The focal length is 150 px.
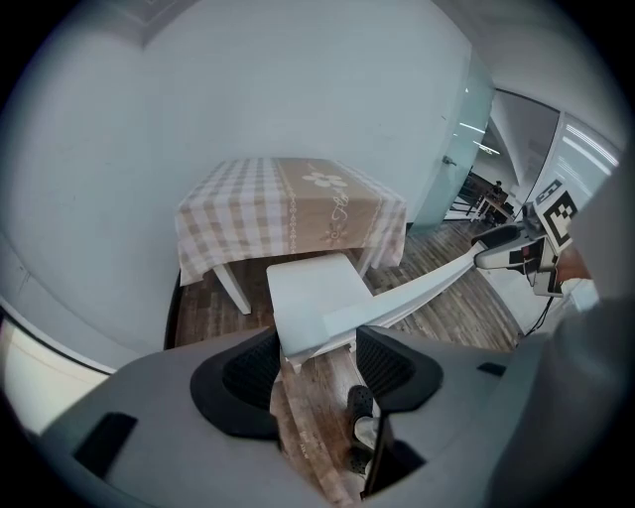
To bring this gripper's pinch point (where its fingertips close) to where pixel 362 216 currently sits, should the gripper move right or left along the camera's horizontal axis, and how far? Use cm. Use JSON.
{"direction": "right", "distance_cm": 15.0}

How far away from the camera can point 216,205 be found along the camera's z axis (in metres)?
0.346

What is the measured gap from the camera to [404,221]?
0.576 m

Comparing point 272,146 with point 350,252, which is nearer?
point 272,146

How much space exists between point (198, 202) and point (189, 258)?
0.181 meters

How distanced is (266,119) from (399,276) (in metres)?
1.538

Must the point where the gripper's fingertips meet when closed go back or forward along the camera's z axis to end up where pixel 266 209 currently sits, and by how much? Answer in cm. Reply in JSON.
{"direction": "forward", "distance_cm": 29.1}

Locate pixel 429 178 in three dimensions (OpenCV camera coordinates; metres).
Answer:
(1.254, -0.876, 1.378)

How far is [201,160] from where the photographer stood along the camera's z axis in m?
0.675

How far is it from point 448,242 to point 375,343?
2.673 metres

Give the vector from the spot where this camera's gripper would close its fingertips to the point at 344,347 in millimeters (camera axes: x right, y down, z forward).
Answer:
(143, 499, 687)

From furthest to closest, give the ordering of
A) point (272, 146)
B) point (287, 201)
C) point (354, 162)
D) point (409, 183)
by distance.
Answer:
point (409, 183) > point (354, 162) > point (272, 146) > point (287, 201)

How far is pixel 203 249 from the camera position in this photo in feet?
1.344

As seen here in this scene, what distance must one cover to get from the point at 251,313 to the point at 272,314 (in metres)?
0.135

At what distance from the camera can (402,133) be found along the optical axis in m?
0.951

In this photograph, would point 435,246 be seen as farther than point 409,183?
Yes

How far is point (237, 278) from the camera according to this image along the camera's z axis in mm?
1027

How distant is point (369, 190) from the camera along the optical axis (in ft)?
1.782

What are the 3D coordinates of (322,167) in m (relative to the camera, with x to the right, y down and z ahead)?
(0.019, -0.451, 0.707)

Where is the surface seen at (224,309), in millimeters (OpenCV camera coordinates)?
(-616, 356, 851)

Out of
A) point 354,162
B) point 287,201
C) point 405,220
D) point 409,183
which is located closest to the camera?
point 287,201

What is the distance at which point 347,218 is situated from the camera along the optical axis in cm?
51.2

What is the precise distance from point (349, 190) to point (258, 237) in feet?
1.143

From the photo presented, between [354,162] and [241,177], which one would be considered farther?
[354,162]

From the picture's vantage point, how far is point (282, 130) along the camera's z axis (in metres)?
0.734

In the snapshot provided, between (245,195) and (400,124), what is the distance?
133.6 cm

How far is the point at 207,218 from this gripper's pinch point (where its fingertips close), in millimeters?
436
